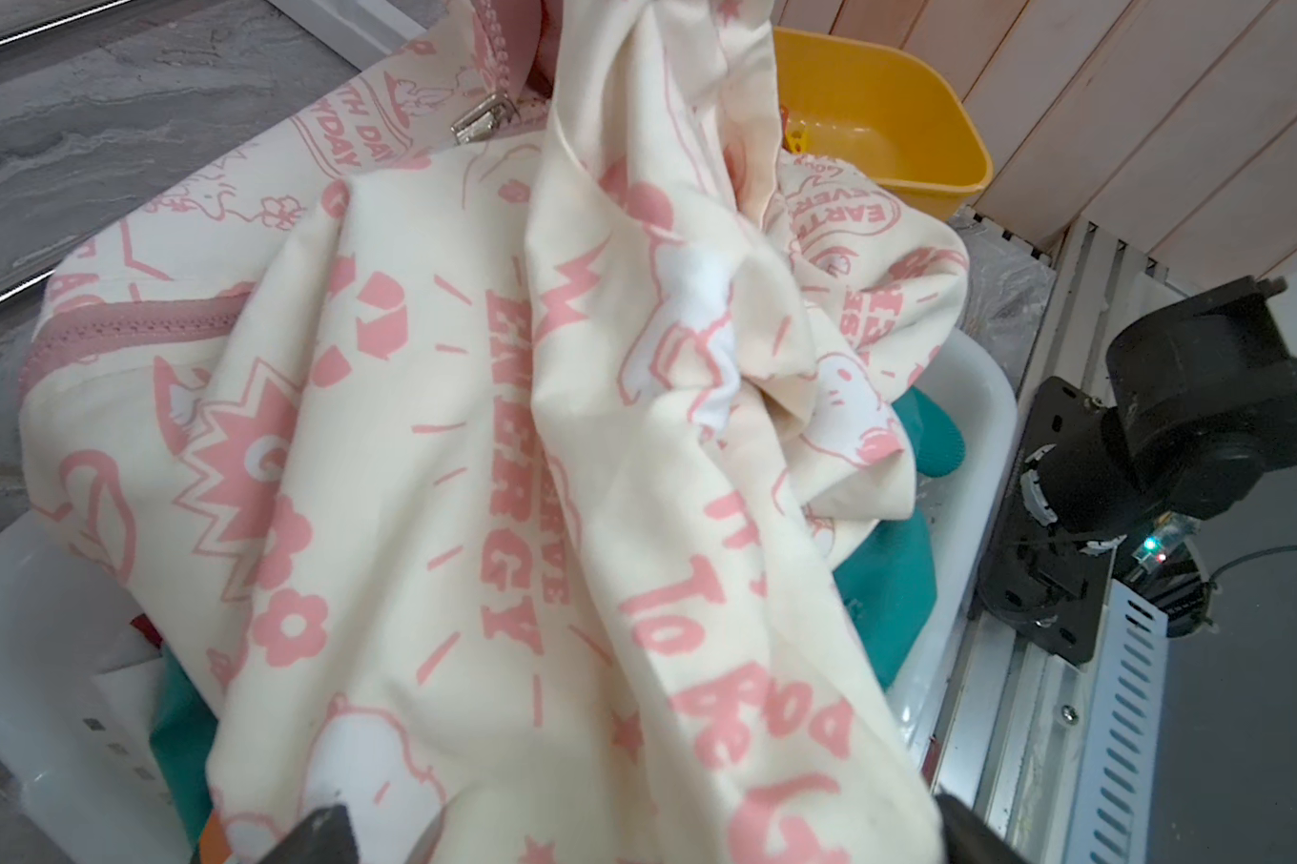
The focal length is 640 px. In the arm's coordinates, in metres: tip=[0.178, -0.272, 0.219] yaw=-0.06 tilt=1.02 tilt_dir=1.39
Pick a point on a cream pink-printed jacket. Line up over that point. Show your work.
Cream pink-printed jacket: at (463, 428)
Going straight down, the gripper lands at: (636, 826)
Error right in the image: about -0.033 m
Error up in the image: about 0.063 m
Image right, in the arm's axes = (cos(yaw), sin(yaw)) = (cos(-0.06), sin(-0.06)) = (0.998, -0.060)
Image up, in the arm's axes = (-sin(yaw), cos(yaw)) = (0.060, 0.998)
Move = error right * image right + error up * image up = -0.033 * (0.998, -0.060) + 0.063 * (0.060, 0.998) = (-0.029, 0.065) m
Target = tip + move = (0.178, -0.272) + (-0.029, 0.065) = (0.149, -0.207) m
Distance to move = sqrt((-0.029)^2 + 0.065^2) = 0.071 m
Lined up before the move (within 0.02 m)? 0.071 >= 0.02, so no
